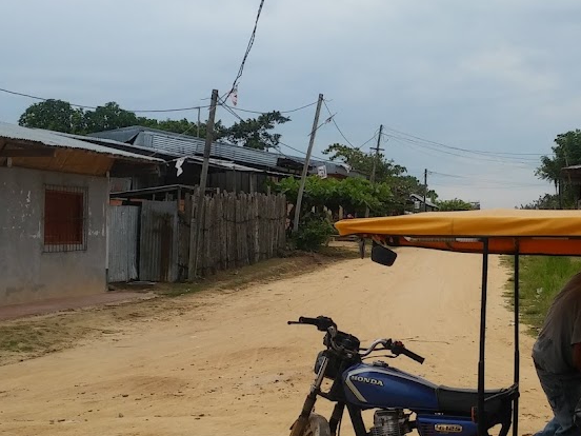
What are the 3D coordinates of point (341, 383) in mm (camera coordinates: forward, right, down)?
(4799, 282, 912)

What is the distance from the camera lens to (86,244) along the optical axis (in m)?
18.5

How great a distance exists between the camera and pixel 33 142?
48.5 feet

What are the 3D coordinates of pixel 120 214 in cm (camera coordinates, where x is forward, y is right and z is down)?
(2127, -400, -8)

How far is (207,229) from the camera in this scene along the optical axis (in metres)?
22.5

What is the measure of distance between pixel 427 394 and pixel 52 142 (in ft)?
41.0

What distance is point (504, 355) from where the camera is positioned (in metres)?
10.8

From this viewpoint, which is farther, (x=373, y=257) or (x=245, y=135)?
(x=245, y=135)

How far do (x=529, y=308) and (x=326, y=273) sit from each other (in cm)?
1017

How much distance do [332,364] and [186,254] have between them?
17213 millimetres

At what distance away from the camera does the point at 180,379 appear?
9.66m

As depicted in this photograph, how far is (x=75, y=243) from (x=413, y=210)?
4559 cm

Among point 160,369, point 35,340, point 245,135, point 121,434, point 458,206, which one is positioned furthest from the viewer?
point 458,206

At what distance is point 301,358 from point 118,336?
419 centimetres

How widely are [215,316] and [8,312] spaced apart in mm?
3387

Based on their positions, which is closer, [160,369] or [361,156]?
[160,369]

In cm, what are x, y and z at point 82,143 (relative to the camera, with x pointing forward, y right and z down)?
(1920, -439, -158)

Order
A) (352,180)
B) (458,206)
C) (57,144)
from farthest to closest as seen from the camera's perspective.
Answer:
(458,206)
(352,180)
(57,144)

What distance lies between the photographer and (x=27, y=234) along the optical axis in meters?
16.6

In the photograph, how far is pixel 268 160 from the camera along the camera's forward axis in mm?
42013

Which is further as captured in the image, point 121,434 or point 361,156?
point 361,156

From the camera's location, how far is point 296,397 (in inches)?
336

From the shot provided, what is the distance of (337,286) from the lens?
20.3 metres
